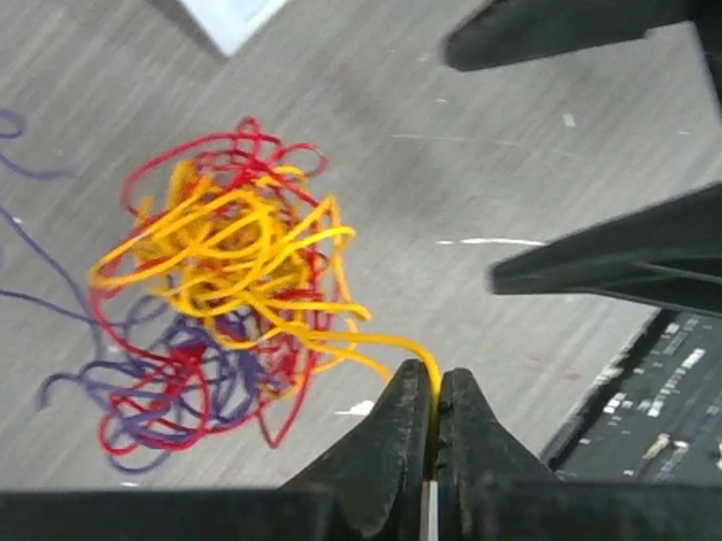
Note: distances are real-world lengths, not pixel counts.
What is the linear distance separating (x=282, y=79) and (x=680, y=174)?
0.744 ft

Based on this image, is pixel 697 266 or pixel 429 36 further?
pixel 429 36

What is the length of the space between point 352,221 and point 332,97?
0.204ft

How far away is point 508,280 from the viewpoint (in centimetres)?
17.5

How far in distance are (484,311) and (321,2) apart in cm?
17.8

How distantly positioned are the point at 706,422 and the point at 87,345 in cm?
34.9

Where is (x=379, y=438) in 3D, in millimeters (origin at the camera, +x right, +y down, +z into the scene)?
(3, 24, 98)

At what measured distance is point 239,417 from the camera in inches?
14.17

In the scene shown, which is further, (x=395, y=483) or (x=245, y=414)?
(x=245, y=414)

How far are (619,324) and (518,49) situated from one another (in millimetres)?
237

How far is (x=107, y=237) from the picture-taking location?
1.133ft

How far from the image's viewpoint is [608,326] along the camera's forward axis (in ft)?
1.271

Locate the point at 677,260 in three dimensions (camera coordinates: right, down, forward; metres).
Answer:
(0.074, -0.003, 0.155)

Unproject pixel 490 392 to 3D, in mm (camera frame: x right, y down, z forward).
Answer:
(73, 68, 382)

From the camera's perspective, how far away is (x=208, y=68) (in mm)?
343

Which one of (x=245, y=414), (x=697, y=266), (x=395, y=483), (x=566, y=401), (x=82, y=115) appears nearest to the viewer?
(x=395, y=483)

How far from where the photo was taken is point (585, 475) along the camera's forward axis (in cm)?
39.6

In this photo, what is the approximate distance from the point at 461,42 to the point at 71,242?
226 mm

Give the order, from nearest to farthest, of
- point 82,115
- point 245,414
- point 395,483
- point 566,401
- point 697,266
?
point 395,483, point 697,266, point 82,115, point 245,414, point 566,401

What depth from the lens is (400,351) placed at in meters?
0.372

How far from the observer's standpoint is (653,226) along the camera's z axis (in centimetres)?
14.9

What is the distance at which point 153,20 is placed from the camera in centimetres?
33.7
